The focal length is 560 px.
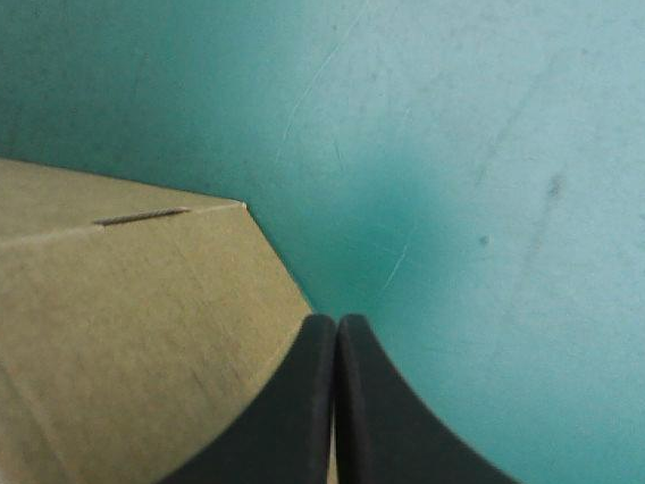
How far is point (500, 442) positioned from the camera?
0.259 m

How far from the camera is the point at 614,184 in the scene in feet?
0.781

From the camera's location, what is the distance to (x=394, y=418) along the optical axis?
8.1cm

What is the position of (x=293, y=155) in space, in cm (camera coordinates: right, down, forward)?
(-1.3, -4.0, 25.3)

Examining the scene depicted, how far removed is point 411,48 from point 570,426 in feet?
0.593

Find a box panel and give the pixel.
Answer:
(116, 325)

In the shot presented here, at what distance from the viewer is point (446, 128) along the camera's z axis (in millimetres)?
243

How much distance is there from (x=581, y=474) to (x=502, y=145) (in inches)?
5.90

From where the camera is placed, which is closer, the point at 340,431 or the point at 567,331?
the point at 340,431

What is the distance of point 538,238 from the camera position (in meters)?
0.245

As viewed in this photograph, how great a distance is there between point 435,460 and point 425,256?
0.185 metres

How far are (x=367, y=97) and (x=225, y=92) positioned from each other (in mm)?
65

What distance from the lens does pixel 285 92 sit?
9.82 inches

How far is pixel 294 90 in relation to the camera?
249 mm

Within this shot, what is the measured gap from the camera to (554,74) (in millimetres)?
235

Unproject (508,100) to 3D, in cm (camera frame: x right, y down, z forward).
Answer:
(8.0, -6.1, 23.8)

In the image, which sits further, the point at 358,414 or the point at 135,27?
the point at 135,27
